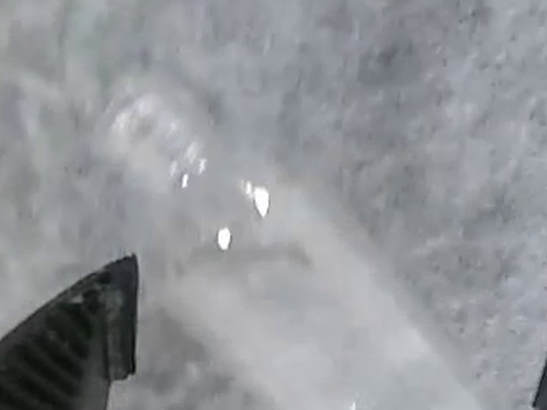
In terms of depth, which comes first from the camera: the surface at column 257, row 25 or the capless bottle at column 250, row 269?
the surface at column 257, row 25
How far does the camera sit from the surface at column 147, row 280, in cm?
18.4 cm
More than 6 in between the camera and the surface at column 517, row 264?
yes
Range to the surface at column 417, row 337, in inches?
8.7 in
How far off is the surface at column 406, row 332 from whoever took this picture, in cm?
22.0 cm
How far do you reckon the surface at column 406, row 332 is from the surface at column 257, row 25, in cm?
10.2 cm
